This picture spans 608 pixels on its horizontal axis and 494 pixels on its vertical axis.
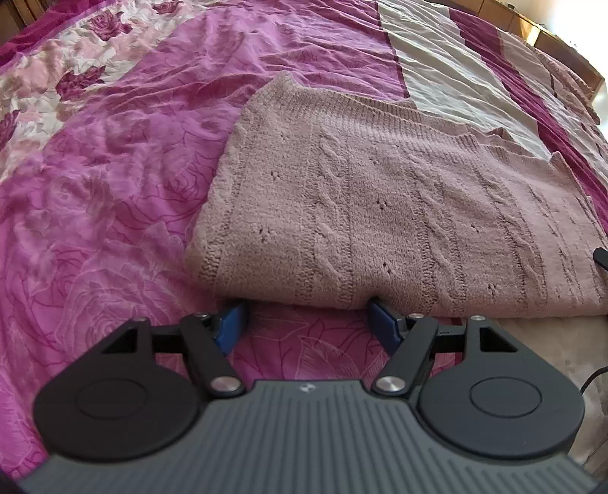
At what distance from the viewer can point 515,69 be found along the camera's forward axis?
59.8cm

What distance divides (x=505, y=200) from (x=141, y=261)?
0.291 meters

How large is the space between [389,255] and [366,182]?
2.43 inches

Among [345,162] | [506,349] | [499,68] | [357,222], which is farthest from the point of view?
[499,68]

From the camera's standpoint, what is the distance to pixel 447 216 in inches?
7.46

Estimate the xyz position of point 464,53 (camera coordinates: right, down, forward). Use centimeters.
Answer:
(37.4, -43.0, 49.5)

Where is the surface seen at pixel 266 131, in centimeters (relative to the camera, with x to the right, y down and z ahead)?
(-3.3, -8.2, 21.6)

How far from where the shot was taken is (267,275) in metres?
0.143

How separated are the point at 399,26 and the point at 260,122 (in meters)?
0.610

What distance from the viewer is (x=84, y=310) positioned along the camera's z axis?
13.0 centimetres

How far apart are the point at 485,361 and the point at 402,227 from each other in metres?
0.125

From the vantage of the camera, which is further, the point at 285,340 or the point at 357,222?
the point at 357,222

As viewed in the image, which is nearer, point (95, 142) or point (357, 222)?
point (357, 222)

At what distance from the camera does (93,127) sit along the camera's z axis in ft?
0.746

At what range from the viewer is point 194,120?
24.0 centimetres

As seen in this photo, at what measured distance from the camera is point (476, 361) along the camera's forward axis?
0.203 feet

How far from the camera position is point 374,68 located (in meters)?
0.377

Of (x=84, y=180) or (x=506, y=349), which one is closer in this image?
(x=506, y=349)

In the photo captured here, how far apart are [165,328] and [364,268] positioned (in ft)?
0.347

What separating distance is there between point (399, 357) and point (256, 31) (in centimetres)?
49.7

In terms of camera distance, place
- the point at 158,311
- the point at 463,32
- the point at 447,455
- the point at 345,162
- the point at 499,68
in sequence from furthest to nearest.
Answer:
1. the point at 463,32
2. the point at 499,68
3. the point at 345,162
4. the point at 158,311
5. the point at 447,455

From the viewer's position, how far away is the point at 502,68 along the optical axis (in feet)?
1.882

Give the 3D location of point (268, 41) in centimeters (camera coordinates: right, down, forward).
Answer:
(-6.1, -29.4, 35.8)
